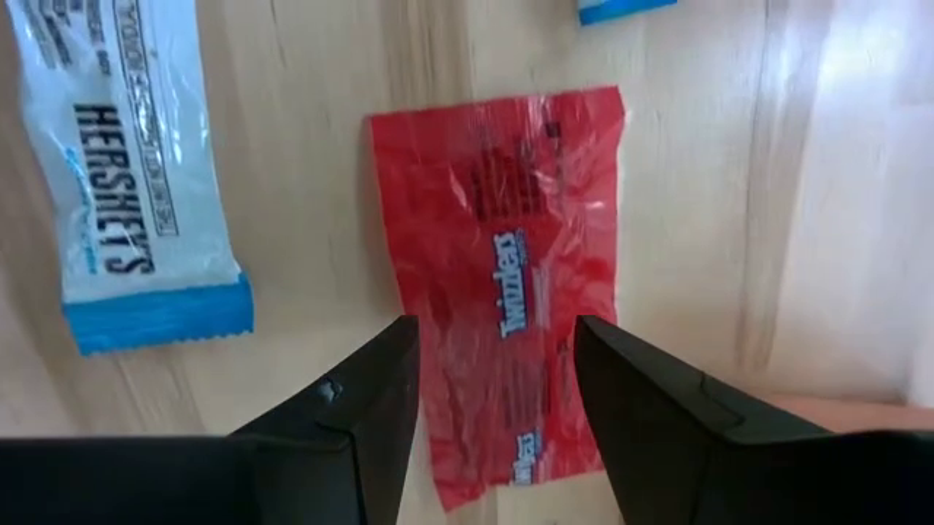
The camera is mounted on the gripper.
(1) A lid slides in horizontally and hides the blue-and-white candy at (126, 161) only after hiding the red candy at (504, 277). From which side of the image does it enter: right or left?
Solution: right
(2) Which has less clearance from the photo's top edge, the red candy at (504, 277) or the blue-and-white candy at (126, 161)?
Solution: the blue-and-white candy
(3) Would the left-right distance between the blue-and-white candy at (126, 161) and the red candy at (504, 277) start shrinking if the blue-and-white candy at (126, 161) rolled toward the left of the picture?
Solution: no
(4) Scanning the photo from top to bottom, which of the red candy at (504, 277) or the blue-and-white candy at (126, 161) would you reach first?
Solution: the blue-and-white candy
